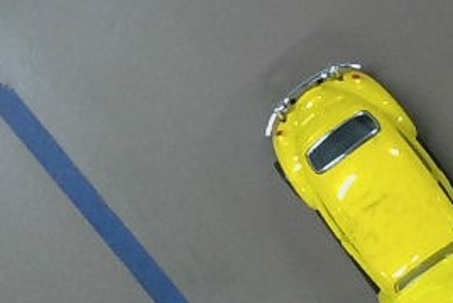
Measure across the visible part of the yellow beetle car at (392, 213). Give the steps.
Real span ≈ 4.2 cm
Opposite edges: (346, 248), (443, 175)
Apparent span = √((443 − 346)² + (248 − 175)²) = 121 px
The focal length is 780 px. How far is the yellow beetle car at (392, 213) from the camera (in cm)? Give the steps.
Distance = focal length × real span / apparent span = 780 × 4.2 / 121 = 27.1 cm
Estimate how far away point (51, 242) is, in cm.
29.8
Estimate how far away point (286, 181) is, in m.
0.28
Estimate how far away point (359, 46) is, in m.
0.29
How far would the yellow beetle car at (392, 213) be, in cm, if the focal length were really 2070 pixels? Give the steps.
Distance = focal length × real span / apparent span = 2070 × 4.2 / 121 = 71.9 cm
